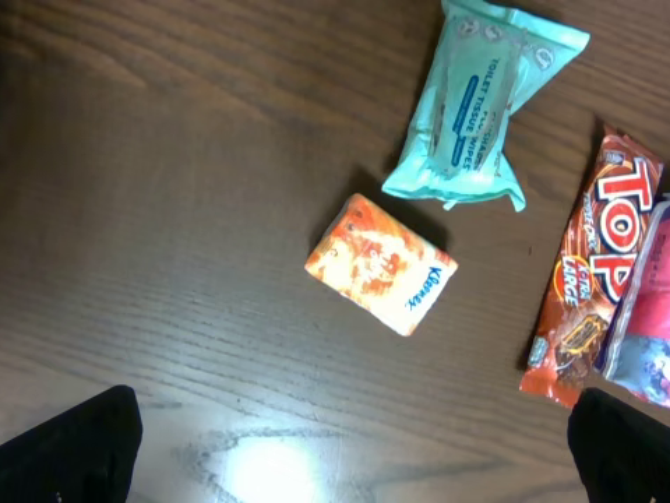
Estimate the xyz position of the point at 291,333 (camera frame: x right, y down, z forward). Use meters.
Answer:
(-0.027, 0.051, 0.286)

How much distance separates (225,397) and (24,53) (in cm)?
23.1

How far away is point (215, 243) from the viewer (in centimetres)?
27.8

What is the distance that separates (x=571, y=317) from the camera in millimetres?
281

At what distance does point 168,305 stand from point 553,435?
0.271 m

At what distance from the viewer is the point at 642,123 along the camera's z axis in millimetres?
292

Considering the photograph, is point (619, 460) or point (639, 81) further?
point (639, 81)

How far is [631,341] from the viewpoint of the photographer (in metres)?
0.264

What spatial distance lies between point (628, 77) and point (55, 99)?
35.6 cm

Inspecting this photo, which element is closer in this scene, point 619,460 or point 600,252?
point 619,460

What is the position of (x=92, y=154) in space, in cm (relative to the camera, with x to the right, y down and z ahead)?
(-14.1, -5.7, 26.8)

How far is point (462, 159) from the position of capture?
246mm

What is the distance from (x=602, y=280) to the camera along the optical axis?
27.7 cm

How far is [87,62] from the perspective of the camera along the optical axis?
263 millimetres

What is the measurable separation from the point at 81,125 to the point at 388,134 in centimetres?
18.0

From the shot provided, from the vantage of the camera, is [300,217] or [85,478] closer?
[85,478]

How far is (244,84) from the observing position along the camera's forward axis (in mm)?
271
